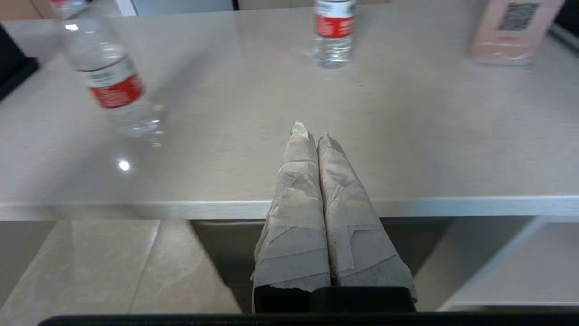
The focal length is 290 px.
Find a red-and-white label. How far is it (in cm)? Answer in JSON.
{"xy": [334, 12], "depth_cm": 44.9}
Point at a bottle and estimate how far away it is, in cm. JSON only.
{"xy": [330, 50], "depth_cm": 50.1}
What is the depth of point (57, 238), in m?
1.291
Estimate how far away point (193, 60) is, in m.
0.583
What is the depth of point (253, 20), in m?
0.698
